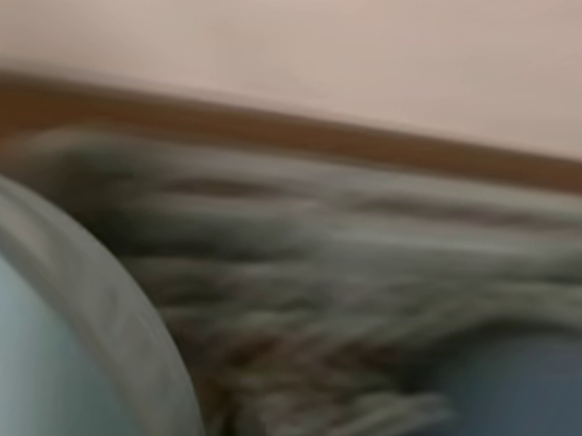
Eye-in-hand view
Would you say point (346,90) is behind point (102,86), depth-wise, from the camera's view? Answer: yes
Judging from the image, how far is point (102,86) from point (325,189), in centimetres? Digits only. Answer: 15.9
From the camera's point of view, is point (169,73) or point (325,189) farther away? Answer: point (169,73)
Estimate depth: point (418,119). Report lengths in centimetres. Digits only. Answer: 51.7
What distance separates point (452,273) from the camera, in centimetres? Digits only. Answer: 36.2
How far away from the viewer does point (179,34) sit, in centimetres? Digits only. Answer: 38.6
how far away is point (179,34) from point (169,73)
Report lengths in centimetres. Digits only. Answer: 3.2
